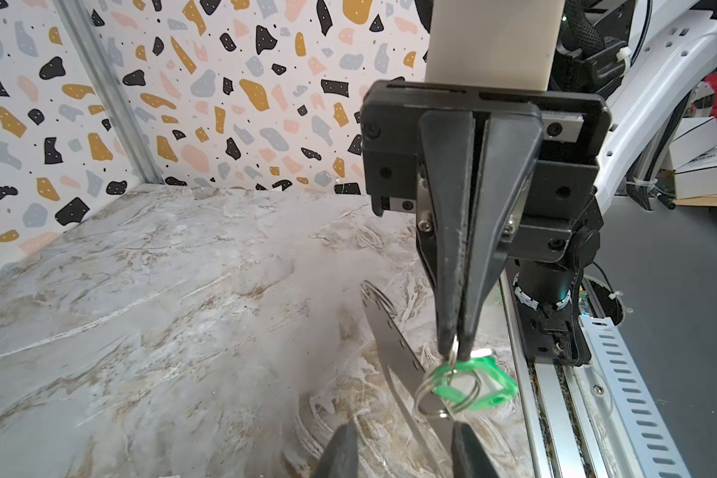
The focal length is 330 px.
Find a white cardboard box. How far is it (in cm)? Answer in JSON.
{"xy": [709, 174], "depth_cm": 60.4}
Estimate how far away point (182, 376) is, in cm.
35.4
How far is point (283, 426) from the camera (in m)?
0.31
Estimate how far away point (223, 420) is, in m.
0.32
